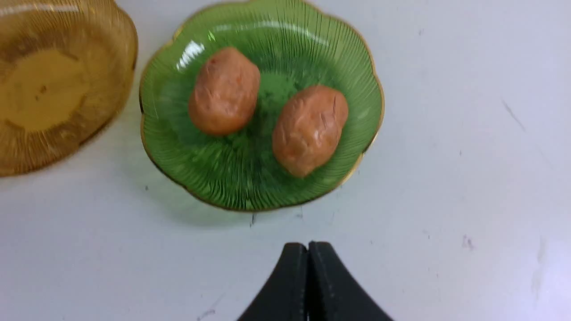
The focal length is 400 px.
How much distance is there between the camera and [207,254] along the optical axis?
0.388 m

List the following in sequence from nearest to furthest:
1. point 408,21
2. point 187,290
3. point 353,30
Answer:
point 187,290 < point 353,30 < point 408,21

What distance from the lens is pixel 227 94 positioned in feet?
1.280

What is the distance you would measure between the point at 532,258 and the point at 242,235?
275mm

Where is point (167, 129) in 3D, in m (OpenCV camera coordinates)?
(-0.132, -0.040, 0.422)

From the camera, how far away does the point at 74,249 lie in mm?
394

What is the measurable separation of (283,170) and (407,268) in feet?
0.502

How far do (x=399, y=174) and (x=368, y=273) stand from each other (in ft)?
0.353

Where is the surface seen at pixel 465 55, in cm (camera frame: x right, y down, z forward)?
(20.0, -13.1, 47.5)

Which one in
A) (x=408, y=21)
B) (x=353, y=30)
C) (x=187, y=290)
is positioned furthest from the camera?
(x=408, y=21)

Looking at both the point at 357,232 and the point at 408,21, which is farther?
the point at 408,21

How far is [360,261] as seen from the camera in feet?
1.253

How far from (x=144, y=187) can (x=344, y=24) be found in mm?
275

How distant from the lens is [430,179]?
415mm

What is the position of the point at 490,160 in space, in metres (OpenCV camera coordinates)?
(0.204, -0.008, 0.423)

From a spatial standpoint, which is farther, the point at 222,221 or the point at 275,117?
the point at 275,117

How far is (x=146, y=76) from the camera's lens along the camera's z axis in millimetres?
421

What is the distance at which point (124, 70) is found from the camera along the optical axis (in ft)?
1.487

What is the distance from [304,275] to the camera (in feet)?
0.312

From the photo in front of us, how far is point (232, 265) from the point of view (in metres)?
0.383

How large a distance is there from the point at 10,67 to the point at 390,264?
1.576 ft

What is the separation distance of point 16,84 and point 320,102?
0.354 meters

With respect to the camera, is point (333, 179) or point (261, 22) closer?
point (333, 179)
